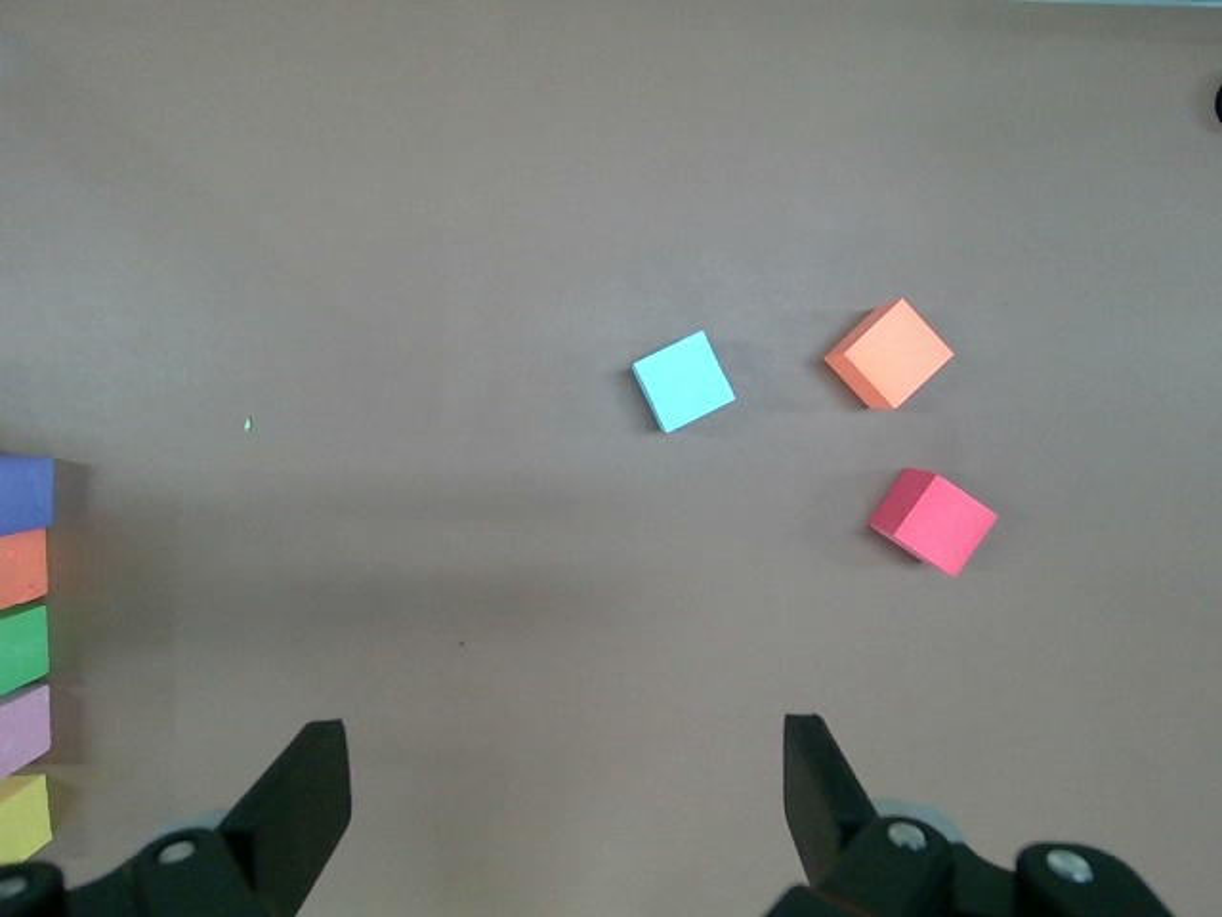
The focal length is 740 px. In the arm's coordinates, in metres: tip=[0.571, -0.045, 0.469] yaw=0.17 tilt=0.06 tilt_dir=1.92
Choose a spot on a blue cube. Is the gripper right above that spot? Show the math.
Blue cube: pixel (684, 386)
Where the gripper would land: (603, 498)
Offset right in the picture ≈ 0.065 m
Offset up in the picture ≈ 0.092 m
Picture right, in the arm's axes = (cos(yaw), sin(yaw)) = (cos(0.17), sin(0.17)) = (0.986, 0.169)
Picture up, in the arm's axes = (-sin(yaw), cos(yaw)) = (-0.169, 0.986)
Move = offset right × picture right + offset up × picture up = 0.065 × (0.986, 0.169) + 0.092 × (-0.169, 0.986) = (0.049, 0.102) m
Goal = tip + move = (0.571, -0.045) + (0.049, 0.102) = (0.620, 0.057) m
Distance to move = √(0.049² + 0.102²) = 0.113 m
Lined up (within 0.02 m)? 0.113 ≥ 0.02, so no
